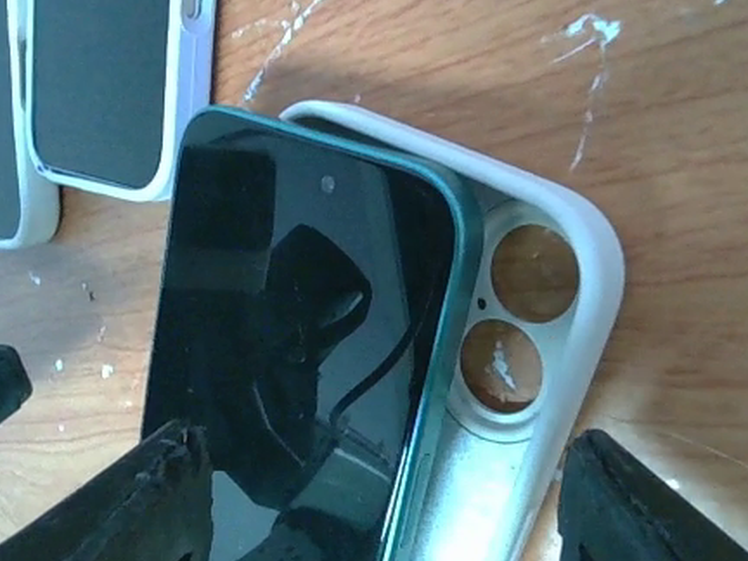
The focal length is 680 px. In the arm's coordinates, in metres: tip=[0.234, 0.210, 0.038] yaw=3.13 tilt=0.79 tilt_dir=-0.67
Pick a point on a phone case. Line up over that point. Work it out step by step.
Phone case: pixel (497, 459)
Going straight down, the gripper lands at: (496, 403)
Gap right in the image ≈ 0.000 m
Gap up in the image ≈ -0.010 m
Image right, in the arm's axes = (cos(yaw), sin(yaw)) = (cos(3.13), sin(3.13)) = (-1.000, 0.012)
Image up, in the arm's axes = (-sin(yaw), cos(yaw)) = (-0.012, -1.000)
Move = gap right × image right + gap up × image up = 0.000 × (-1.000, 0.012) + (-0.010) × (-0.012, -1.000) = (0.000, 0.010) m
Goal = tip + move = (0.234, 0.210) + (0.000, 0.010) = (0.234, 0.220) m
Length of the move = √(0.000² + 0.010²) = 0.010 m
Lined up before the move (within 0.02 m)? 0.010 < 0.02, so yes
